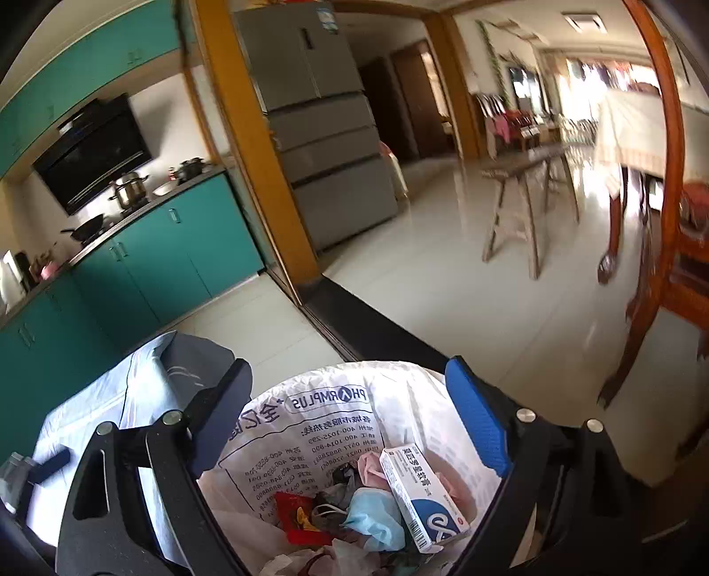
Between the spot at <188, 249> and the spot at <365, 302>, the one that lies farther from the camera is the spot at <188, 249>.
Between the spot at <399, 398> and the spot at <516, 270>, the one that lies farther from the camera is the spot at <516, 270>.
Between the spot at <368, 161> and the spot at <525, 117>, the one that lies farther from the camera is the spot at <525, 117>.
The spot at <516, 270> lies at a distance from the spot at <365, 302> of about 0.71 m.
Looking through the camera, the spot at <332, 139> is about 1.57 m away.
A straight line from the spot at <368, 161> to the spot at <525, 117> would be 3.19 m long.
